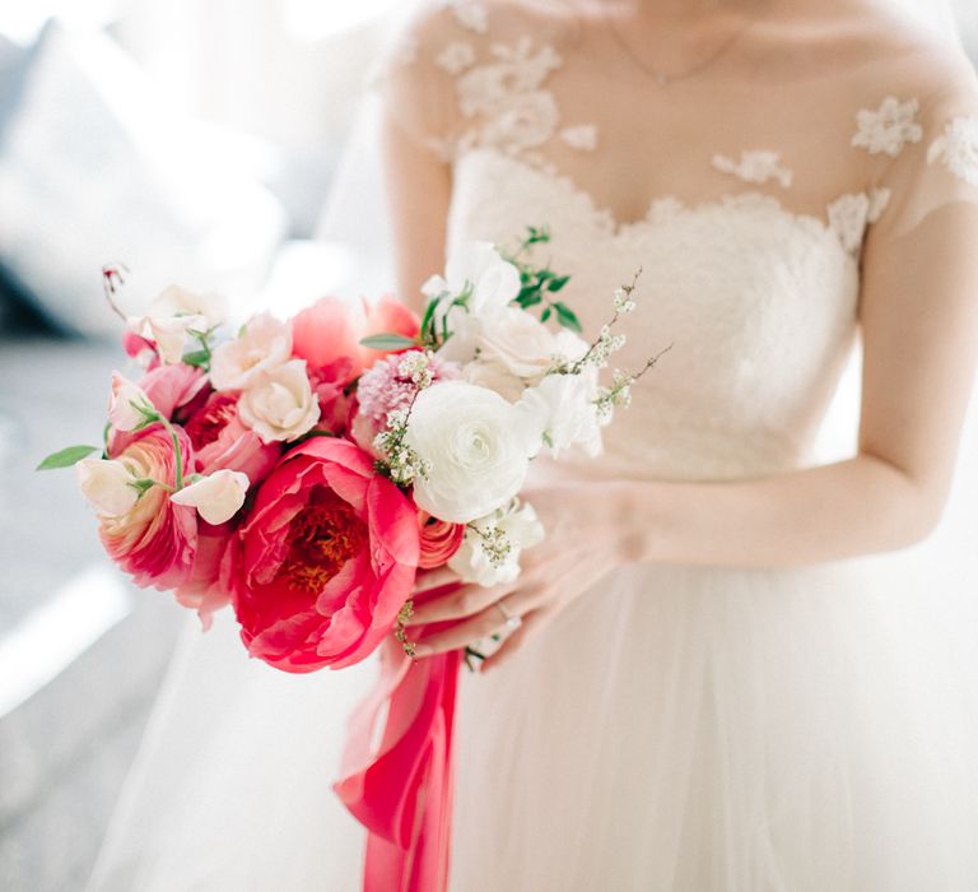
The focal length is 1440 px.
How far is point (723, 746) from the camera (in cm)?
89.4
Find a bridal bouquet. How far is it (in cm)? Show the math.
Location: (341, 449)
Edge pixels: (102, 530), (647, 367)
Span in the image = √((647 − 102)² + (530 − 367)²) = 569 px
Physical span ≈ 29.0 cm
Distance from the camera = focal length × physical span ÷ span in the image = 1440 × 29.0 ÷ 569 = 73.4 cm
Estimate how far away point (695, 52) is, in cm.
102.6
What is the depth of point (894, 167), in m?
0.939
